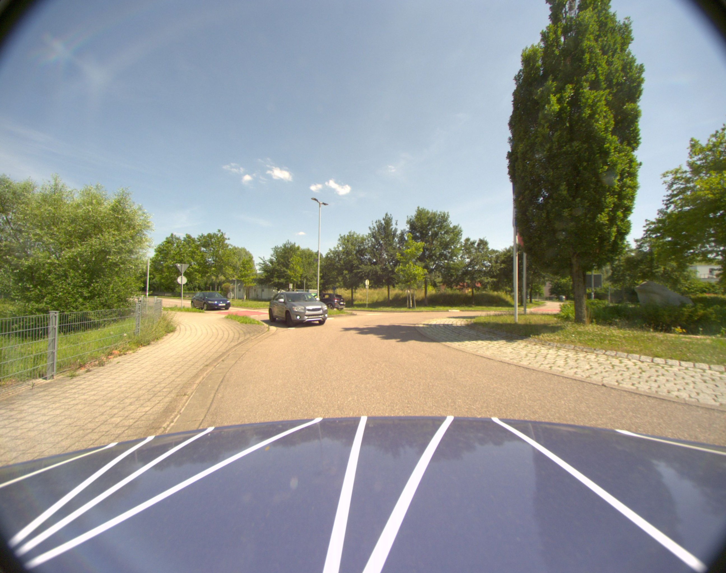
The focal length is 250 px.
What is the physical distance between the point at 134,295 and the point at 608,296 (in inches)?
2648

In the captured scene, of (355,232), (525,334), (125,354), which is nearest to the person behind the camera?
(125,354)

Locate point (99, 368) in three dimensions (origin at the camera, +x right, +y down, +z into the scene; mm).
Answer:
(-5209, 1549, 5004)

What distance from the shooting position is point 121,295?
12062mm

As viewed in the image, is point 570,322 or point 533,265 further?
point 570,322

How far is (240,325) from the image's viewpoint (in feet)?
39.1

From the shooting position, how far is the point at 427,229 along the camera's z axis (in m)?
31.1

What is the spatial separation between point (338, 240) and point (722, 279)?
1409 inches

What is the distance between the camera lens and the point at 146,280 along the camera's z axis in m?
12.0

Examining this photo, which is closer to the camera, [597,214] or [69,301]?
[597,214]

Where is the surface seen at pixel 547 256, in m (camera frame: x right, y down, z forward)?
(5.58, -1.01, 7.77)

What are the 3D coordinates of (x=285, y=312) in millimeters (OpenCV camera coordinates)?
(-3515, 1014, 11419)

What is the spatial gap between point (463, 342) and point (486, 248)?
97.2 ft

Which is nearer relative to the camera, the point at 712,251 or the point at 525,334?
the point at 525,334

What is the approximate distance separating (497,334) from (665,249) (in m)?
20.8

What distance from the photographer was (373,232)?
32254 mm

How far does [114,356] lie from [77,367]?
0.95 m

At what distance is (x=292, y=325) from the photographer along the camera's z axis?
1097 cm

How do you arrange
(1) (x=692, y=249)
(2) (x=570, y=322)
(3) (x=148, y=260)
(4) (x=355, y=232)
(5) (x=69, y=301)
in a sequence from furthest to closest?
(4) (x=355, y=232), (1) (x=692, y=249), (3) (x=148, y=260), (5) (x=69, y=301), (2) (x=570, y=322)

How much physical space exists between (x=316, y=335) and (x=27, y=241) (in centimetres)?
1275

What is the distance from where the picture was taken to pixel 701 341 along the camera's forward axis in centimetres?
648

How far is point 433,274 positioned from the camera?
30.2 metres

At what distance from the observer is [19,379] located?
169 inches
